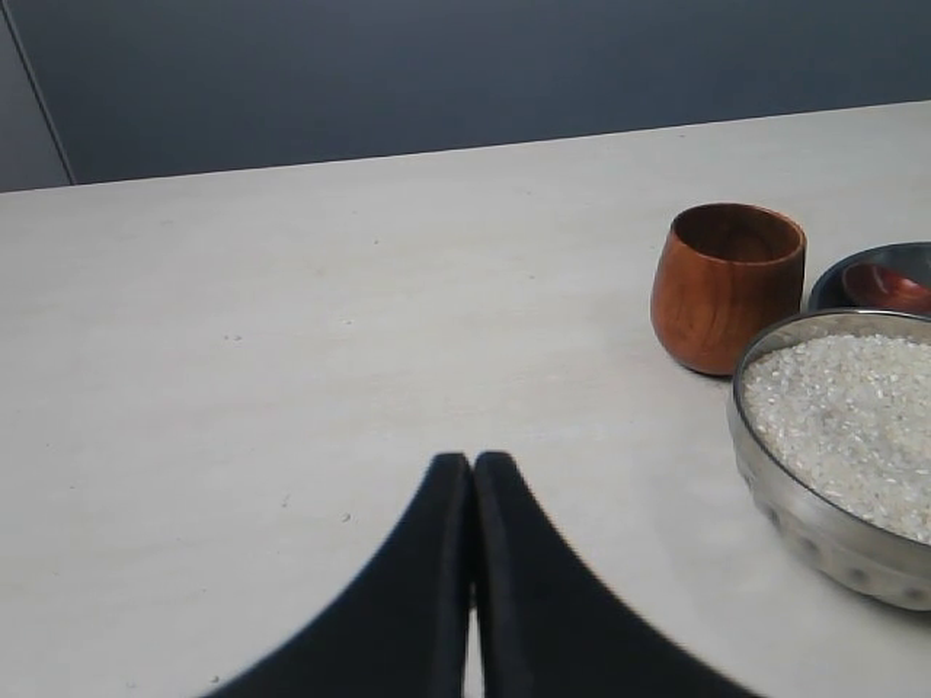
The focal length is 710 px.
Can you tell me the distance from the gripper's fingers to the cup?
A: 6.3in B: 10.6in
B
